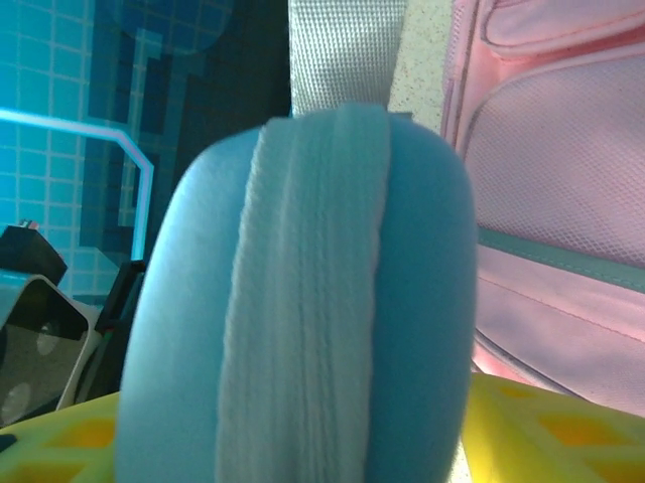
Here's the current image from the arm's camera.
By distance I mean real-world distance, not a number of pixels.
The vector from pixel 223,296 to pixel 76,32 has a length of 63.4 cm.
Pixel 344,137 lies at roughly 6.6 cm from the camera.
From the viewpoint of this photo, pixel 330,204 is 6.2 cm away.
In this image, pixel 159,222 is behind pixel 522,413 by roughly 60.2 cm.
Checking pixel 76,32 against pixel 611,66, the farther from the camera turns out to be pixel 76,32.
In camera coordinates, pixel 223,296 has a depth of 6.1 cm.
